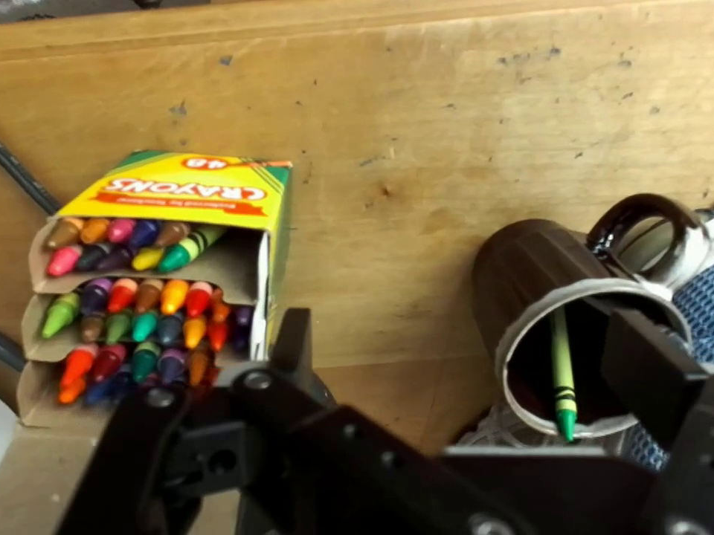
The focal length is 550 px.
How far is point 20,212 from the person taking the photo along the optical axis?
0.27 m

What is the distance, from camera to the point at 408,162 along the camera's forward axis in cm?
26.6

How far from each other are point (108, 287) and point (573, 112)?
0.707 ft

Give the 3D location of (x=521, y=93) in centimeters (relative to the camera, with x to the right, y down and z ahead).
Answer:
(7.6, -8.0, 25.3)

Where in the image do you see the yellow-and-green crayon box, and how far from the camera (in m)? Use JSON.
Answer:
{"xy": [192, 182], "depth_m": 0.219}

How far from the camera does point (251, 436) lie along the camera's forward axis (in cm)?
11.3

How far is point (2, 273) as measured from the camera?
28.3 cm

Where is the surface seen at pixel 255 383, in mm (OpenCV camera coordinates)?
(-21, 24, 113)

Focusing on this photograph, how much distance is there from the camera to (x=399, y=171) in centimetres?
26.7

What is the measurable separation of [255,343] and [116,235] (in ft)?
0.19

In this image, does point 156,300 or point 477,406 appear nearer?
point 156,300

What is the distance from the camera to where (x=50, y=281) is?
17.6 centimetres

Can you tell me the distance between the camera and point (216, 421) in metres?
0.11

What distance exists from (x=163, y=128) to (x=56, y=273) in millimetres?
103

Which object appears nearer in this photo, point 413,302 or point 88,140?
point 88,140

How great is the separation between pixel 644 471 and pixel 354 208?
0.20 meters

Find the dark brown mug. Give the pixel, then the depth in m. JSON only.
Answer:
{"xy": [527, 256], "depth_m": 0.240}

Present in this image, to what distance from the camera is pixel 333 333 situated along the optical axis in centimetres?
30.8

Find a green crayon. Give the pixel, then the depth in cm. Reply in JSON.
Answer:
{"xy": [563, 356], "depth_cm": 24.1}

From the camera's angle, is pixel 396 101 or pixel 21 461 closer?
pixel 21 461
